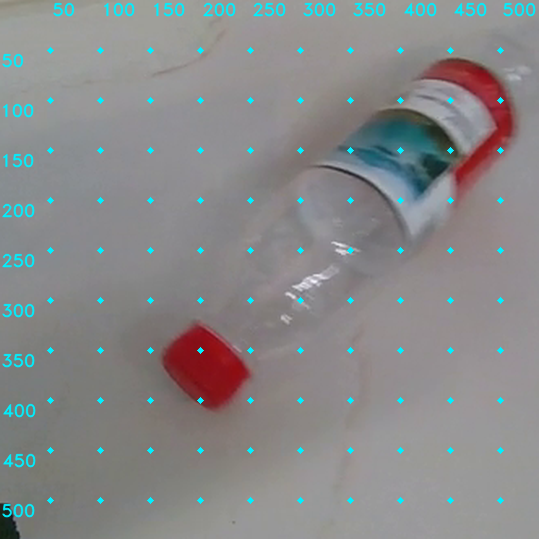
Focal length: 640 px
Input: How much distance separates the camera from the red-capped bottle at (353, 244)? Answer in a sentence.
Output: I'd estimate 25.2 centimeters.
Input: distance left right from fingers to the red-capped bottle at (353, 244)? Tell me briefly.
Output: About 1.0 centimeters right.
